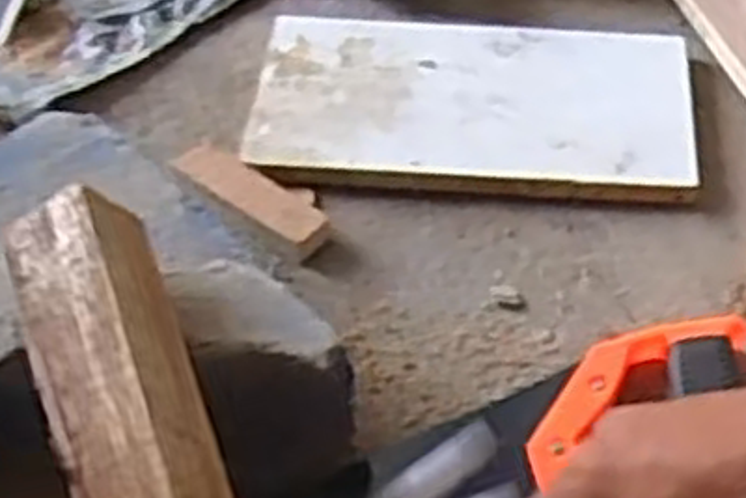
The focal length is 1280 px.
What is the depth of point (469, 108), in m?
0.794
